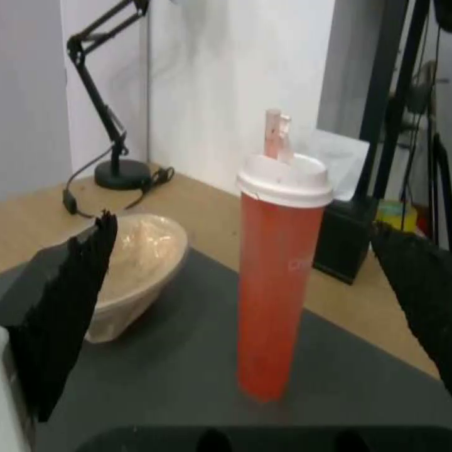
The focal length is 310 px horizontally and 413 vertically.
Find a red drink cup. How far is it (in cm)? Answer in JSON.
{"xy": [285, 196], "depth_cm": 24.5}
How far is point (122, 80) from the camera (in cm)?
95.4
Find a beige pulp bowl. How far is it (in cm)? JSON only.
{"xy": [152, 242], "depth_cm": 46.5}
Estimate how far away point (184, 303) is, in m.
0.44
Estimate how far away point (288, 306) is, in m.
0.28
